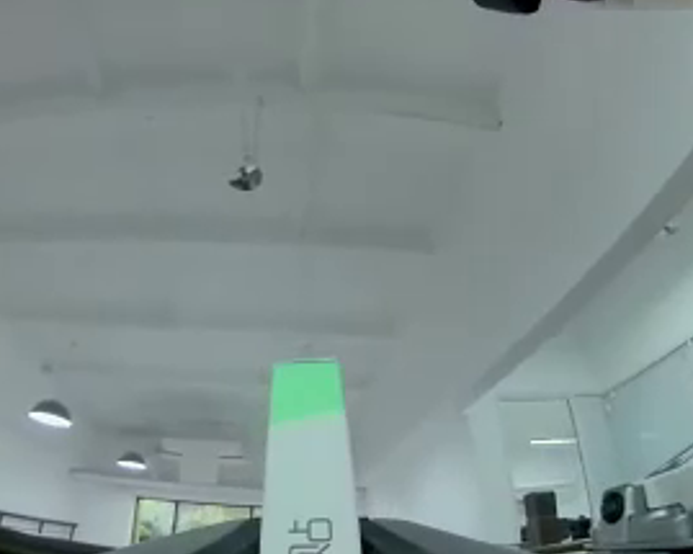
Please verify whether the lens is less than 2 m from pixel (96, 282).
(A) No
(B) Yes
A
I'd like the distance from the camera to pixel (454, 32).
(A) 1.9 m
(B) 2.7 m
B
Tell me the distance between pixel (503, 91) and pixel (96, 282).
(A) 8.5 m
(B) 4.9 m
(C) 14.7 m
B
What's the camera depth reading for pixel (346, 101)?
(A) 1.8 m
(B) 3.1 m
B
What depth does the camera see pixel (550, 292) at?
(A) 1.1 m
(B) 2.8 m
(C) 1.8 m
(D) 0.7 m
B
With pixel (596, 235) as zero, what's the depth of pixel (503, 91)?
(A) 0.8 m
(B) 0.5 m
A
